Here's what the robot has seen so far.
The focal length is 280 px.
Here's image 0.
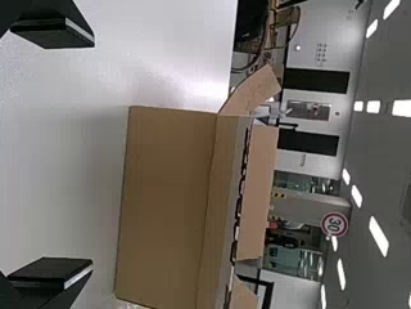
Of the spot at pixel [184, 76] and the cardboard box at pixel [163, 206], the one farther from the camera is the spot at pixel [184, 76].
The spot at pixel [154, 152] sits 33.0 centimetres from the camera.
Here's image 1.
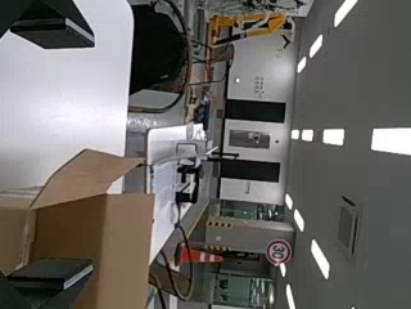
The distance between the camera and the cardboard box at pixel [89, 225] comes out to 37.5 centimetres.
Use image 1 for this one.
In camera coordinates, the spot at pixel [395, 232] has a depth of 274.0 centimetres.
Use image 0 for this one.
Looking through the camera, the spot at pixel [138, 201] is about 33.9 centimetres away.
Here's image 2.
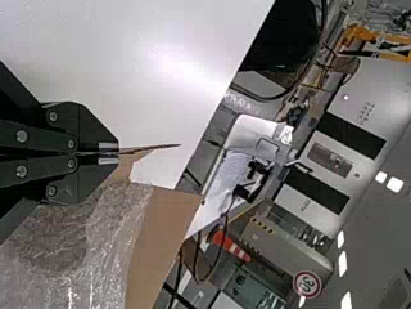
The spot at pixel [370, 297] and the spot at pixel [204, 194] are 457.6 centimetres apart.
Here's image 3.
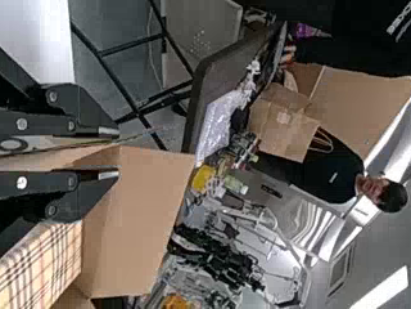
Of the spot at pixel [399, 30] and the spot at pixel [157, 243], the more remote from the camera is the spot at pixel [399, 30].
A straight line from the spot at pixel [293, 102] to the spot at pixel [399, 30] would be 47.6 centimetres long.
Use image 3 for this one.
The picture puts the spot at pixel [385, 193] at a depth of 146.6 centimetres.
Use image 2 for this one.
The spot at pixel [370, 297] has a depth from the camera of 419.4 centimetres.
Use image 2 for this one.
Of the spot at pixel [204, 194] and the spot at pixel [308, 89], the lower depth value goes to the spot at pixel [204, 194].
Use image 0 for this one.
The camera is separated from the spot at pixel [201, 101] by 54.6 centimetres.
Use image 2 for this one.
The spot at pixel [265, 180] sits 145.4 centimetres from the camera.
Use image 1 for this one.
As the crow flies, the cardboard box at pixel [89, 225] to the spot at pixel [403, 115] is 337.3 centimetres.
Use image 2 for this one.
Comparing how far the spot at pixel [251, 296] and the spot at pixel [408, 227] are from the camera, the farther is the spot at pixel [251, 296].
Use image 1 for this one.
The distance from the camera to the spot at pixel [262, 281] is 1002.4 centimetres.
